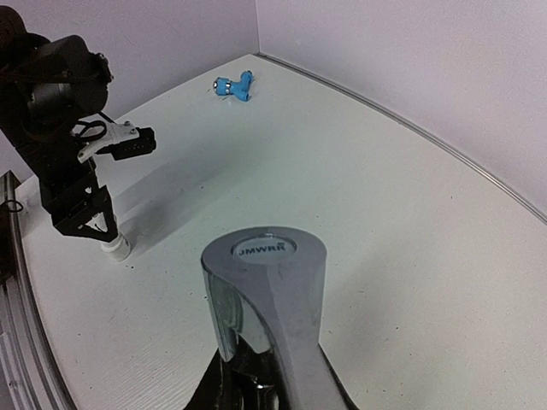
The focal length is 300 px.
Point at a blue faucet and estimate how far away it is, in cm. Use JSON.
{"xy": [232, 85], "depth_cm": 59.6}
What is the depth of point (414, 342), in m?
0.287
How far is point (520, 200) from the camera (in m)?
0.408
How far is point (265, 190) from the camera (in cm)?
44.1
